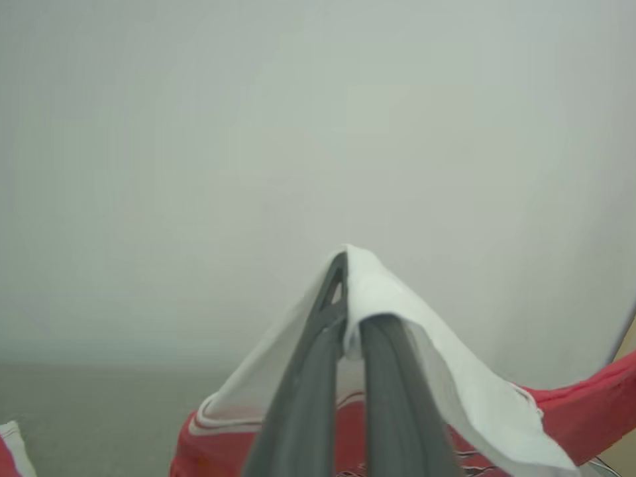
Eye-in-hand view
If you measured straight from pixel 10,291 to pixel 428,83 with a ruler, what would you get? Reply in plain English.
The distance separating pixel 10,291 and pixel 428,83 is roughly 78.7 centimetres.
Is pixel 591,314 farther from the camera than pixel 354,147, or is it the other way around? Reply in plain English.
When pixel 591,314 and pixel 354,147 are compared by camera distance, the farther is pixel 591,314.
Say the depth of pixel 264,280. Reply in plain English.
Pixel 264,280 is at a depth of 62.3 centimetres.
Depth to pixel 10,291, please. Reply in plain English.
From the lens, pixel 10,291 is about 51.0 centimetres away.
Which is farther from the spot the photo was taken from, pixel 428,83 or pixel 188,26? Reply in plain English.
Comparing pixel 428,83 with pixel 188,26, the object at greater depth is pixel 428,83.
